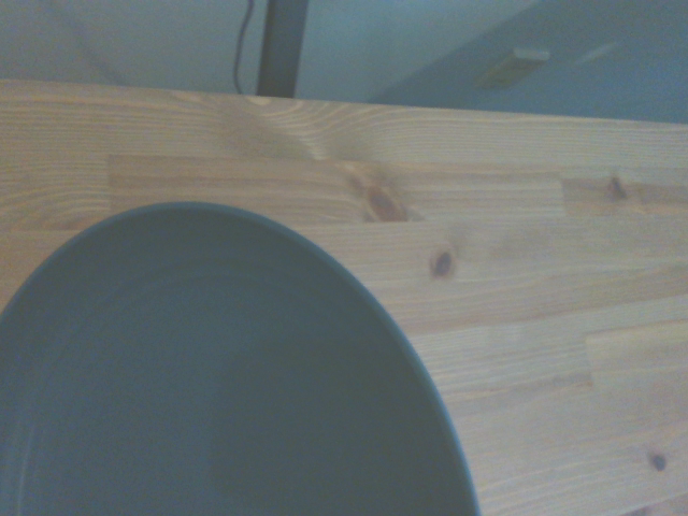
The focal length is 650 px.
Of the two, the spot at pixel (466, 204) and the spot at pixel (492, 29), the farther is the spot at pixel (492, 29).
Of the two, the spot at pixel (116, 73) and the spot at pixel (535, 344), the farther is the spot at pixel (116, 73).
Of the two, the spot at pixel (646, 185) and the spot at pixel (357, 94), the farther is the spot at pixel (357, 94).
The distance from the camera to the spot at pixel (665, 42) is 106.2 cm.
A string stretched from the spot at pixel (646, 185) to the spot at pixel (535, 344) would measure 20.1 cm.
